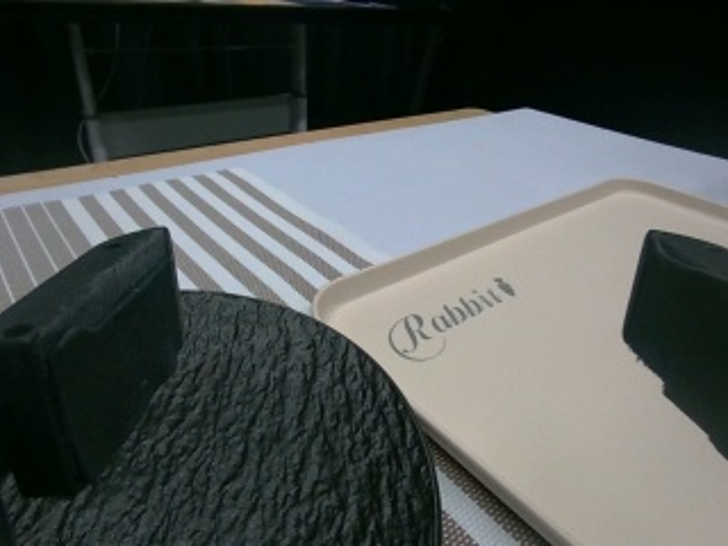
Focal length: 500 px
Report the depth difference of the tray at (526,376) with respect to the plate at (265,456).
~59 millimetres.
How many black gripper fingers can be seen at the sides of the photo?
There are two black gripper fingers.
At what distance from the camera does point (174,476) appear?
~167 millimetres.
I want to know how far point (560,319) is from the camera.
~277 millimetres.
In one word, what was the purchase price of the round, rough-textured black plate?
Unknown
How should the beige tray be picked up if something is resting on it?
Grip it by its raised rim and keep it level so nothing slides off.
